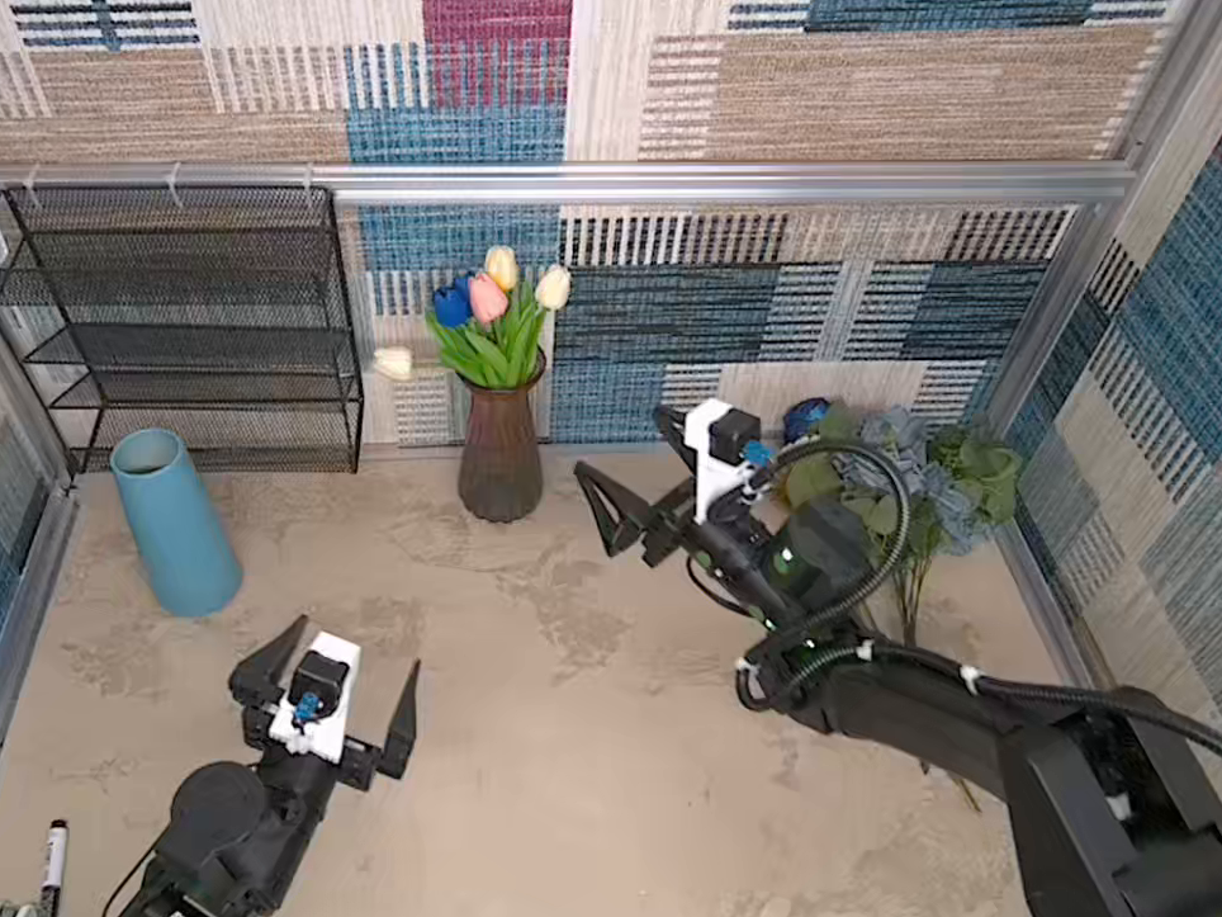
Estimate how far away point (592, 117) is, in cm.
94.7
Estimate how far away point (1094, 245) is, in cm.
104.2
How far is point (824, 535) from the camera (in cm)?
67.4
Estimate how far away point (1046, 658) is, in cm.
105.2
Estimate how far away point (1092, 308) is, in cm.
106.9
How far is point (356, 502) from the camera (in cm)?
118.1
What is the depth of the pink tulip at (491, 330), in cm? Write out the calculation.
Actual size ≈ 11.6 cm
Edges: (491, 275), (491, 384)
Apparent size = 384 - 275 = 109 px
Focal length ≈ 960 px
Distance from the camera = focal length · actual size / apparent size = 960 · 11.6 / 109 = 102.2 cm
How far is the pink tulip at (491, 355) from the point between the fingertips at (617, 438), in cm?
23.4
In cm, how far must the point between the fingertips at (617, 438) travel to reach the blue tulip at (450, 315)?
24.9
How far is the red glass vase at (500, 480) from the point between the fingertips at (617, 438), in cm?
33.8
